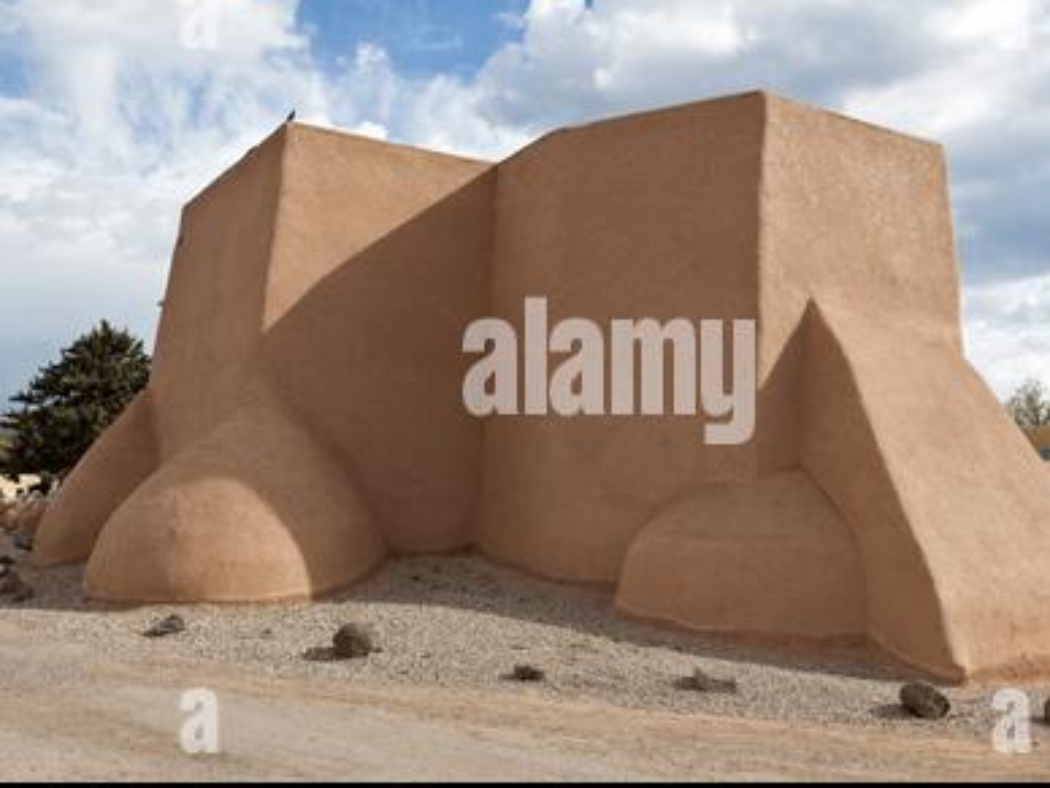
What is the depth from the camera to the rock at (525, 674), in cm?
854.7
